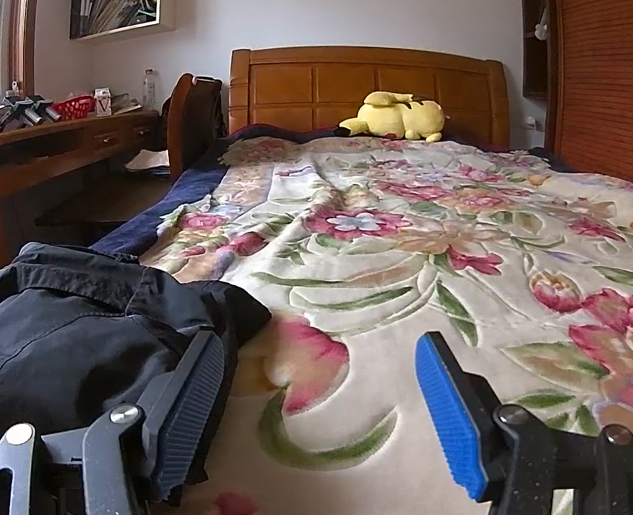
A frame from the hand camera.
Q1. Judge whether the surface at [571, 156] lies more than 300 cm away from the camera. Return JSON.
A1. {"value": false}

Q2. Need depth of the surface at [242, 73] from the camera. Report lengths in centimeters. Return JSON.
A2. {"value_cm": 171}

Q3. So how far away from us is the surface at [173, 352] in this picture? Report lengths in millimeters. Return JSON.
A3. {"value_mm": 242}

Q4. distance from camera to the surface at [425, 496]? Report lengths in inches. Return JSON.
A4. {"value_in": 8}

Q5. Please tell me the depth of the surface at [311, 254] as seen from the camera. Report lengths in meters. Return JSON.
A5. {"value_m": 0.58}

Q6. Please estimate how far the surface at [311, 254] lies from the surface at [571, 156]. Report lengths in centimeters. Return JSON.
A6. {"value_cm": 151}

